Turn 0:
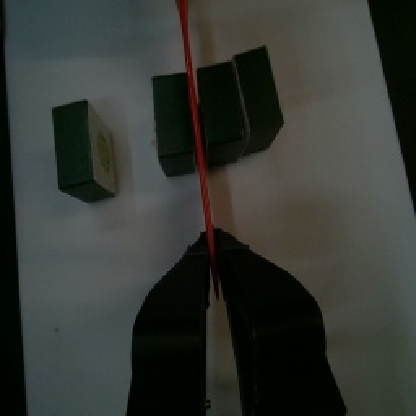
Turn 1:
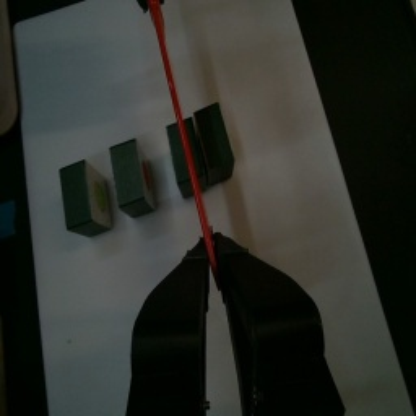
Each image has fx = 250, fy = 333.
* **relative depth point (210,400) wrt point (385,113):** -2.9cm
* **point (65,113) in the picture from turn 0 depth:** 12.0cm
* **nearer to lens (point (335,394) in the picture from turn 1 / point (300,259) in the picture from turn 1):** Point (335,394) in the picture from turn 1
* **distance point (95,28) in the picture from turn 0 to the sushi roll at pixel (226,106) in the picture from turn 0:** 11.0cm
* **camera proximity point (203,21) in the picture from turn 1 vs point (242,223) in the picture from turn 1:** Point (242,223) in the picture from turn 1
